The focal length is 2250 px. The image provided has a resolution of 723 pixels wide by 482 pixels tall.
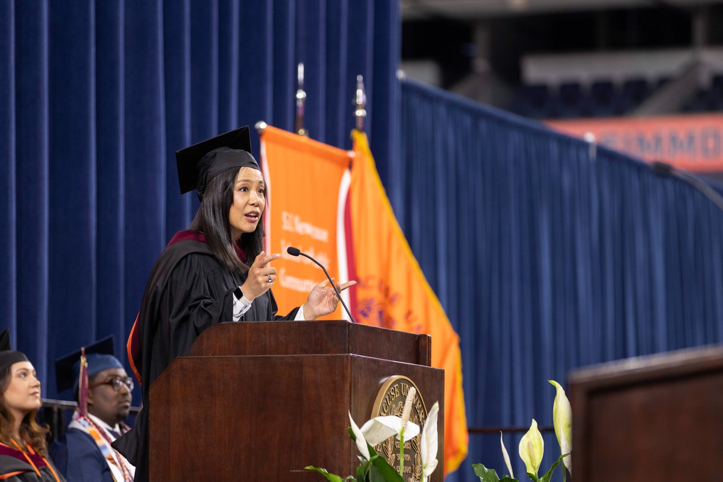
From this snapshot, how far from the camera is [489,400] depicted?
16375 mm

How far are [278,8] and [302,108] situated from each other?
24.0 inches

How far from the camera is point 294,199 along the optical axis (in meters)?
10.7

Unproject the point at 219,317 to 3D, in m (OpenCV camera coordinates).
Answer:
(-0.32, 0.17, 5.12)

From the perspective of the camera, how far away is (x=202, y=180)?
6066 mm

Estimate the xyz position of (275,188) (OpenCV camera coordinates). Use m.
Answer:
(-0.39, -0.24, 10.34)

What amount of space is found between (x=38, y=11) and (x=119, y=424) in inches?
65.5

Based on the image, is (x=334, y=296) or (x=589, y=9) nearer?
(x=334, y=296)

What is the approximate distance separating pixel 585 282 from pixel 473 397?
2993 mm

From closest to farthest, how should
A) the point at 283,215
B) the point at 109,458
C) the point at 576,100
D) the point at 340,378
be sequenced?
the point at 340,378
the point at 109,458
the point at 283,215
the point at 576,100

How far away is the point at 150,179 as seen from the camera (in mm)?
9594

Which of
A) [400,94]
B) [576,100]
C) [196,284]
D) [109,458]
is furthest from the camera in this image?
[576,100]

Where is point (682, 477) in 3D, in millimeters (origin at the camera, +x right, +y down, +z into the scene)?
(252, 186, 1769)

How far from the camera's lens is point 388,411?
4.63m

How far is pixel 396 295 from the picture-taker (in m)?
12.4

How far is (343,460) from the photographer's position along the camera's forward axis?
171 inches

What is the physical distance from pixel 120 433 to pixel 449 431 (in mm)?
4296

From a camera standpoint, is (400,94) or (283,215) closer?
(283,215)

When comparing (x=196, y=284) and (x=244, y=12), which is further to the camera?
(x=244, y=12)

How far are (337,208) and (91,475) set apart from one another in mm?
3734

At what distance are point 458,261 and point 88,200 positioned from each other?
7.29 metres

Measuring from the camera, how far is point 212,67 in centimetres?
1064

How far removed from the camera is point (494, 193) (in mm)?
17000
